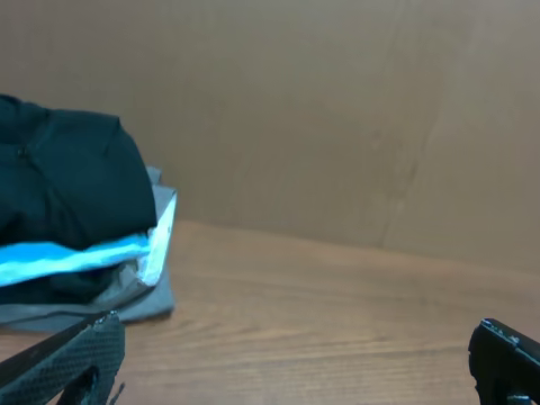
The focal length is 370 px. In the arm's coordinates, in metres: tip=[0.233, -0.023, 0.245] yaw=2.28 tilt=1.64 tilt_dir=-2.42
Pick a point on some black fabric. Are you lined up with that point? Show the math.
Black fabric: pixel (45, 179)
Spot straight below the gripper: below the image
Gap right in the image ≈ -0.220 m
Gap up in the image ≈ 0.253 m
Image right, in the arm's axes = (cos(yaw), sin(yaw)) = (cos(2.28), sin(2.28)) = (-0.651, 0.759)
Image up, in the arm's axes = (-sin(yaw), cos(yaw)) = (-0.759, -0.651)
Move = gap right × image right + gap up × image up = -0.220 × (-0.651, 0.759) + 0.253 × (-0.759, -0.651) = (-0.049, -0.332) m
New position = tip + move = (0.233, -0.023) + (-0.049, -0.332) = (0.184, -0.355) m
Length of the move = √((-0.049)² + (-0.332)²) = 0.336 m
Lined up (within 0.02 m)? 0.336 ≥ 0.02, so no
